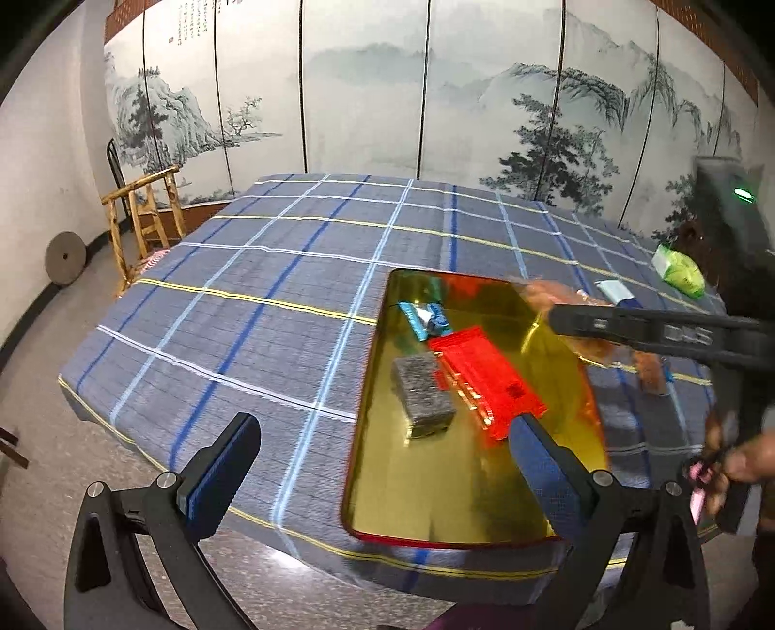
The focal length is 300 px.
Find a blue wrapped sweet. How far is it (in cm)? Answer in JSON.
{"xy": [426, 317], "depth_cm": 28.0}
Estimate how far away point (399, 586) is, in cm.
15.4
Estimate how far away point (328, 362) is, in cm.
27.0
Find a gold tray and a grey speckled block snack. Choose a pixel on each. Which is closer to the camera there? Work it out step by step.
Gold tray: at (436, 499), depth: about 18.5 cm
Grey speckled block snack: at (424, 395), depth: about 21.6 cm
Compare the depths: 18.5 < 21.6
Closer to the camera: gold tray
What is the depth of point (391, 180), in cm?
64.8
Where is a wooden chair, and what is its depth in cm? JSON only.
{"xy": [138, 225], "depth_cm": 90.7}
